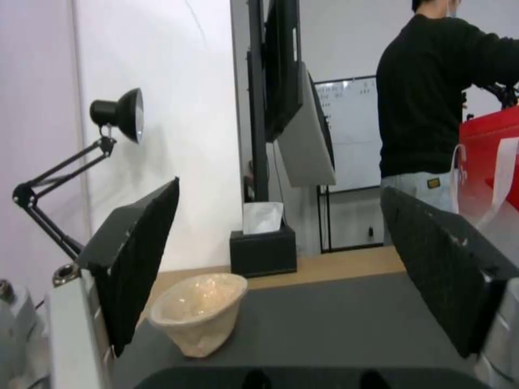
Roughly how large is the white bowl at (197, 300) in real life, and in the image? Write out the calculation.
Real size ≈ 13.9 cm
Edges: (179, 282), (231, 332)
Apparent size = √((231 - 179)² + (332 - 282)²) = 72 px
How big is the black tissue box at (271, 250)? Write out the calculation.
Real size ≈ 19.4 cm
Edges: (230, 255), (295, 248)
Apparent size = √((295 - 230)² + (255 - 248)²) = 65 px
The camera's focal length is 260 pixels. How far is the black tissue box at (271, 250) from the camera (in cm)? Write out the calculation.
Distance from the camera = focal length · real size / apparent size = 260 · 19.4 / 65 = 77.6 cm
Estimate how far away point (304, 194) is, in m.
3.24
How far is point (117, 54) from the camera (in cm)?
92.0
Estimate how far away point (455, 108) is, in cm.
119.9
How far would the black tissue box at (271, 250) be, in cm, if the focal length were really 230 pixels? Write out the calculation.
Distance from the camera = focal length · real size / apparent size = 230 · 19.4 / 65 = 68.6 cm
